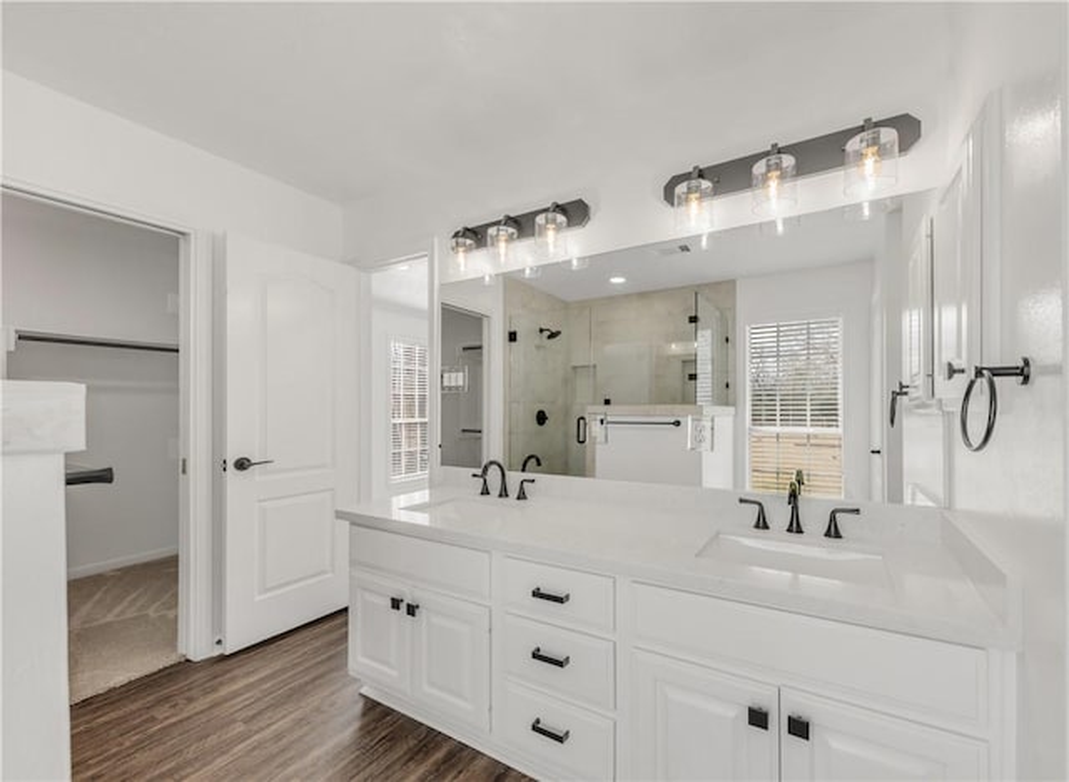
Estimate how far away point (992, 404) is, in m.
1.014
